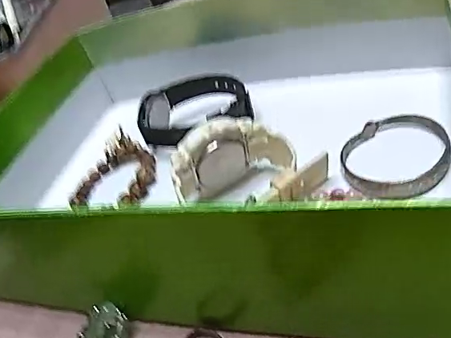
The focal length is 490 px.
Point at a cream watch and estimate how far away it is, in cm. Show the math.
Position in the image: (219, 153)
Edges: (172, 172), (280, 135)
Apparent size = sqrt((280 - 172)**2 + (172 - 135)**2) = 114 px
Real size ~ 5.9 cm
Distance from the camera = focal length * real size / apparent size = 490 * 5.9 / 114 = 25.4 cm
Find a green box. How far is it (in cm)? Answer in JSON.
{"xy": [336, 45], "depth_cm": 29.5}
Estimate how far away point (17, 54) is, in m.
0.456
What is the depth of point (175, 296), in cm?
19.8
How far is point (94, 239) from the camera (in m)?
0.185
